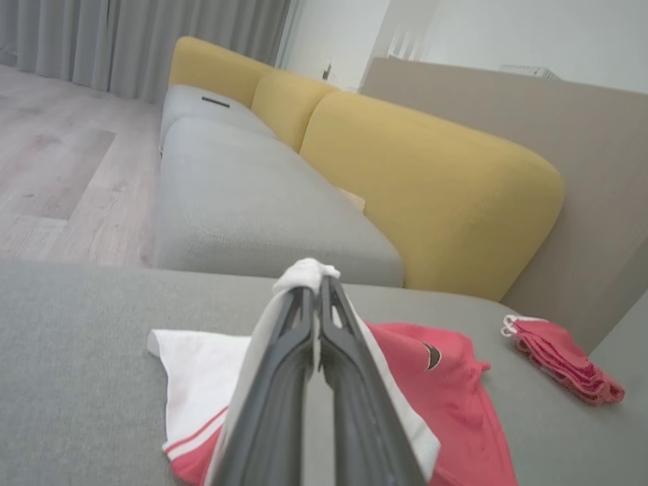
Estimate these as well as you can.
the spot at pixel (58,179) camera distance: 49.5 in
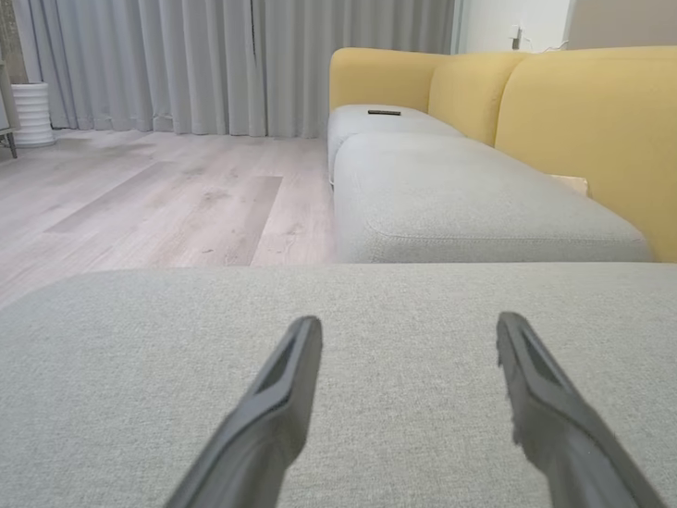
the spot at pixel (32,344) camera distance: 15.2 in
